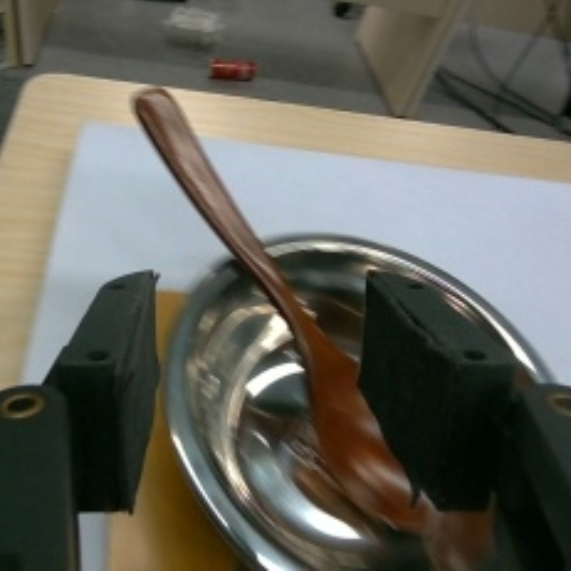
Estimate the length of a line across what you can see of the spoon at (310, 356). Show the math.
Real span ~ 17.1 cm
Endpoints: (167, 91), (404, 531)
Apparent span = sqrt((404 - 167)**2 + (531 - 91)**2) = 500 px
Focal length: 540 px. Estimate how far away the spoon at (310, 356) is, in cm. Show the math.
Depth = focal length * real span / apparent span = 540 * 17.1 / 500 = 18.5 cm
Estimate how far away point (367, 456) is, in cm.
18.0
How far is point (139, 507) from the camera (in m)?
0.180
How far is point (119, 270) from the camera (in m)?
0.250
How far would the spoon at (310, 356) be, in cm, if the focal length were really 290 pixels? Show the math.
Depth = focal length * real span / apparent span = 290 * 17.1 / 500 = 9.9 cm
